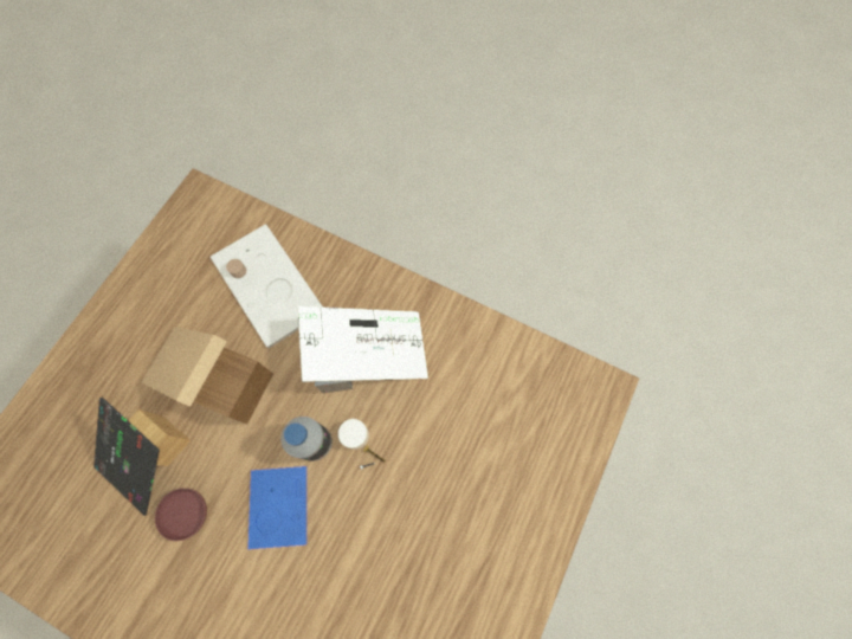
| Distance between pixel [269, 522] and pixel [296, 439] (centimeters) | 17.5 centimeters |
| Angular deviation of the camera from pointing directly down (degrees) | 19° |
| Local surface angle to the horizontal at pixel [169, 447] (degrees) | 90° |
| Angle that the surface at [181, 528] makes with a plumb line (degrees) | 90° |
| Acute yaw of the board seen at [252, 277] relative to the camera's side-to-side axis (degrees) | 55° |
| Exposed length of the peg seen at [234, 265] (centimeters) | 2.3 centimeters |
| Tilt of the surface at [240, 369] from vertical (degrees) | 90° |
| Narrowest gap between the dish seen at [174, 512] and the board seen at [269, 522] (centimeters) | 6.3 centimeters |
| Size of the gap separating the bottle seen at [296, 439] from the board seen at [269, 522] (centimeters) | 0.9 centimeters |
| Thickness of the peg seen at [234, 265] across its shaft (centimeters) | 2.9 centimeters |
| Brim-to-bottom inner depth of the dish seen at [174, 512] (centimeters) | 1.6 centimeters |
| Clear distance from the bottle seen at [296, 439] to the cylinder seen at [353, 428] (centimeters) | 1.6 centimeters |
